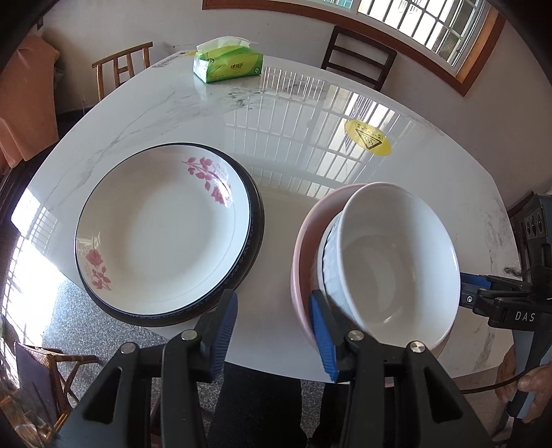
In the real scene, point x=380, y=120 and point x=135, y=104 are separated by 20.2 inches, point to point.
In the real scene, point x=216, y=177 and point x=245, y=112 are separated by 6.9 inches, point to point.
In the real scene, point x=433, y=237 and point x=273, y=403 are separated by 11.4 inches, point to point.
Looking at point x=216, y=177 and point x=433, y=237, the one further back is point x=216, y=177.
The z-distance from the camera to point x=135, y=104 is 11.3 inches.
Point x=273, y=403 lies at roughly 9.3 inches from the camera.
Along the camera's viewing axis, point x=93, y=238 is 5.8 inches out.
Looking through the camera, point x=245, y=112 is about 11.7 inches away.
